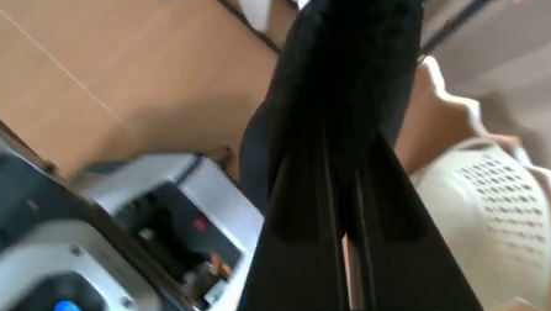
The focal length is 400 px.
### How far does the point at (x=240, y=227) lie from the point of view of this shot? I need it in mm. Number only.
1043

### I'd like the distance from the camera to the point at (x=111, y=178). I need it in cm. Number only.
104.4

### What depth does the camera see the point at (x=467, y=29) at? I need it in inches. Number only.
42.5

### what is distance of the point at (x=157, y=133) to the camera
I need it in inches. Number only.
51.7

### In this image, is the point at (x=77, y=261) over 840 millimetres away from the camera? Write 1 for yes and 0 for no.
0

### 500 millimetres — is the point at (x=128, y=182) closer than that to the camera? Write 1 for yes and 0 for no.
0

